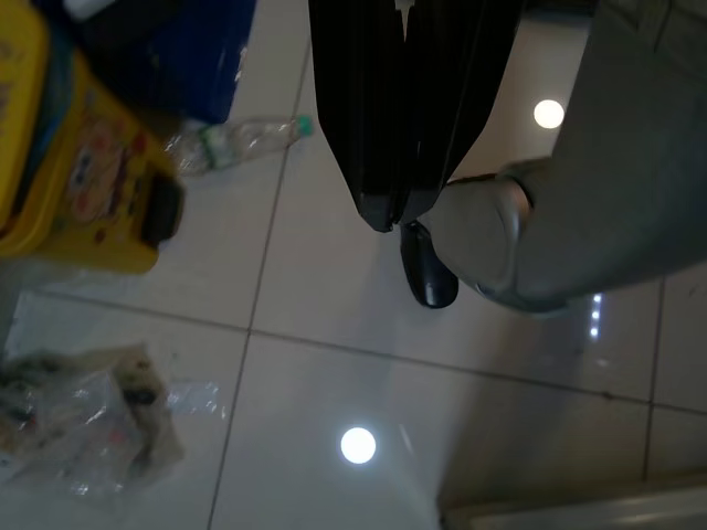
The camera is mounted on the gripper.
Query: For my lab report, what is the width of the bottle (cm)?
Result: 5.3 centimeters
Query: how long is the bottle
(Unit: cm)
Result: 20.0 centimeters
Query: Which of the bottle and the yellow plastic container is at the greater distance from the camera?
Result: The bottle
